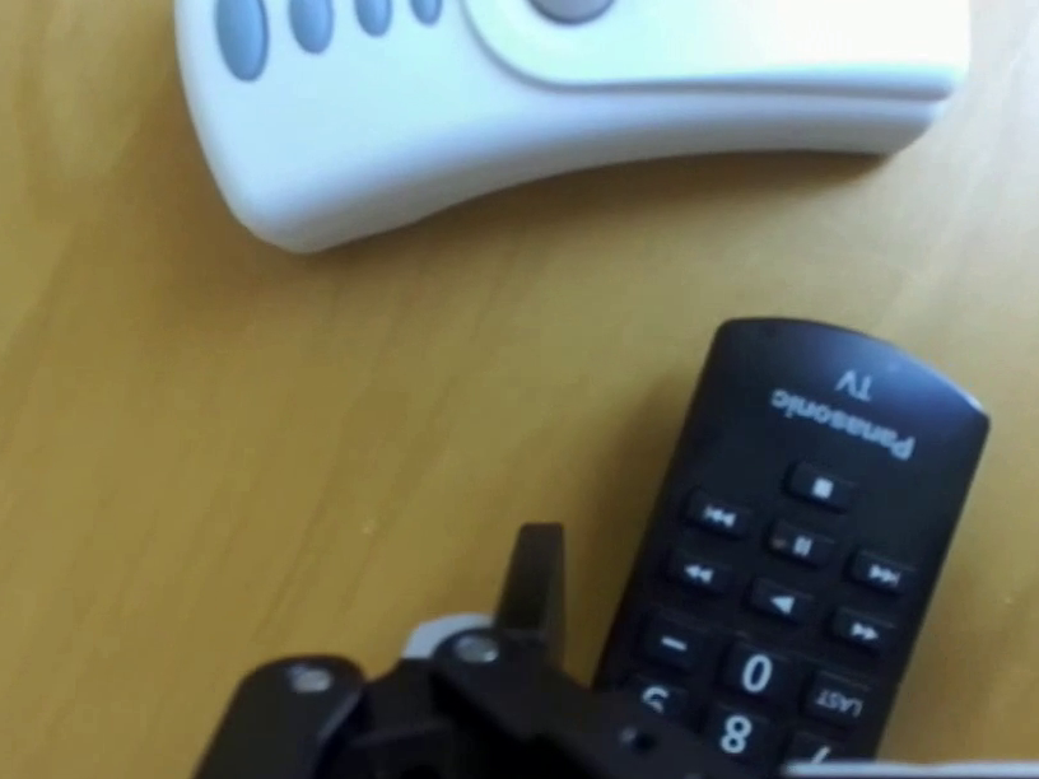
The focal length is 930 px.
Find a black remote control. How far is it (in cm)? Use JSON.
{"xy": [793, 547], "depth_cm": 15.5}
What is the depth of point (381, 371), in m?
0.18
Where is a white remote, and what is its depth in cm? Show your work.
Pixel: (599, 110)
Opposite edges: (195, 126), (927, 126)
Apparent size = 927 − 195 = 732 px
Real size ≈ 12.3 cm
Distance = focal length × real size ÷ apparent size = 930 × 12.3 ÷ 732 = 15.6 cm
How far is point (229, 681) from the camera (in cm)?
17.4
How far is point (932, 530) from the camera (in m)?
0.16
